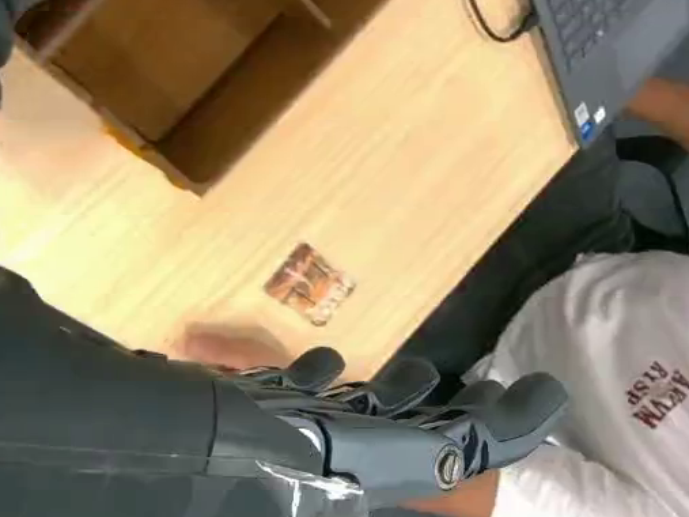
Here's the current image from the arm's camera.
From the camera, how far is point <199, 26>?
30.7 cm
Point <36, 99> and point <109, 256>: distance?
11.3 cm
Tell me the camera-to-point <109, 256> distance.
41.4 cm
